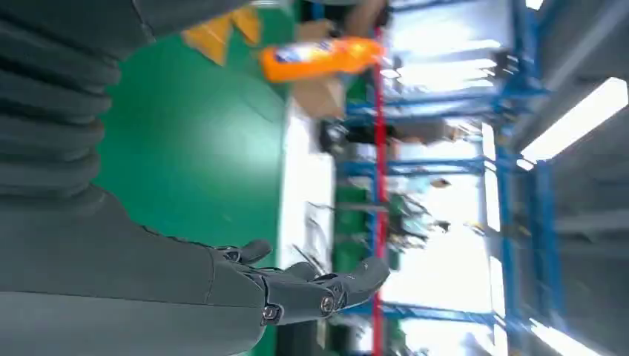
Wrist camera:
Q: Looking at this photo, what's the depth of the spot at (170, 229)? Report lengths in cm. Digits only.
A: 47.2
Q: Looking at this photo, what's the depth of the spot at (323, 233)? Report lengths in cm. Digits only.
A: 129.9
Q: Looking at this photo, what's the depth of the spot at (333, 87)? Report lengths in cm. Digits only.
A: 97.3
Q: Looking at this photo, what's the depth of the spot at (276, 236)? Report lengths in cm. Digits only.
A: 84.9
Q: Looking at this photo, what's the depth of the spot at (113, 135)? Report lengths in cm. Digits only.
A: 38.3
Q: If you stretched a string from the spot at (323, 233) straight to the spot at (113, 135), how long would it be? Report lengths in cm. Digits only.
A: 99.5
